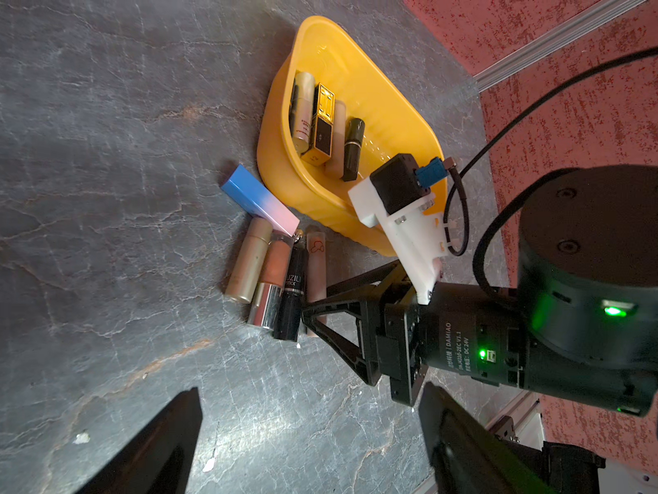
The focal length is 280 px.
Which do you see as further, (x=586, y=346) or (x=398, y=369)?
(x=398, y=369)

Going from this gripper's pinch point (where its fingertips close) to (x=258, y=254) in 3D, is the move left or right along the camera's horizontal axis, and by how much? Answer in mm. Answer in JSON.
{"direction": "left", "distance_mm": 51}

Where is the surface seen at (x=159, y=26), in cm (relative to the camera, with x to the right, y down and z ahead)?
(-13.4, -16.3, 20.9)

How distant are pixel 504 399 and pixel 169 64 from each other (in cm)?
71.0

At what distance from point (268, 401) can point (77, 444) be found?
12.2 cm

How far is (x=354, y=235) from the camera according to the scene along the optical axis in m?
0.300

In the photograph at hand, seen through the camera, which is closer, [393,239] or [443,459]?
[443,459]

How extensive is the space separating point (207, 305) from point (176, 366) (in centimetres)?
4.2

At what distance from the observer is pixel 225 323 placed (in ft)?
0.692

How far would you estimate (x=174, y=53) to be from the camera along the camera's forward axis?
0.703ft

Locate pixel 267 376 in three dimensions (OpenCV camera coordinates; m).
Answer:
(-0.052, 0.101, 0.229)

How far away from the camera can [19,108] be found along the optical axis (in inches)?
5.79

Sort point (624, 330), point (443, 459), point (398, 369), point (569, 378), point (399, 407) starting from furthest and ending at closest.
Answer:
point (399, 407)
point (398, 369)
point (569, 378)
point (624, 330)
point (443, 459)

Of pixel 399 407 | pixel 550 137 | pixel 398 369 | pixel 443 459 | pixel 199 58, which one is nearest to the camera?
pixel 443 459

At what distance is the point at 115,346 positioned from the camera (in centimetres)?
16.2

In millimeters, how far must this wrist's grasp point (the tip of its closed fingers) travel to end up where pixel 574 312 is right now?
107

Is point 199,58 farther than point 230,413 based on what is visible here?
Yes

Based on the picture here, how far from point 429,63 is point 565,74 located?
1.226 feet

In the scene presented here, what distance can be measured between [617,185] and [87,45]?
305 mm

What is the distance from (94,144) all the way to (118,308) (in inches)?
3.96

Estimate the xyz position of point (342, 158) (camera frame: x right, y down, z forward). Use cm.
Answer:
(1.4, -9.0, 30.4)

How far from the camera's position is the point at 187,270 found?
0.647 feet

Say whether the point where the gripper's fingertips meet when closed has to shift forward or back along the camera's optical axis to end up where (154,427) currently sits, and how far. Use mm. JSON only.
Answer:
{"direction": "back", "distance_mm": 23}

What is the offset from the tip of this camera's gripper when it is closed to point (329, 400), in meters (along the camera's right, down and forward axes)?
(0.006, 0.088, 0.174)

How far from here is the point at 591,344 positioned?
12.0 centimetres

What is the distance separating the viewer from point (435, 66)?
0.586m

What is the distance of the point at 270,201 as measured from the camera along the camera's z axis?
233 mm
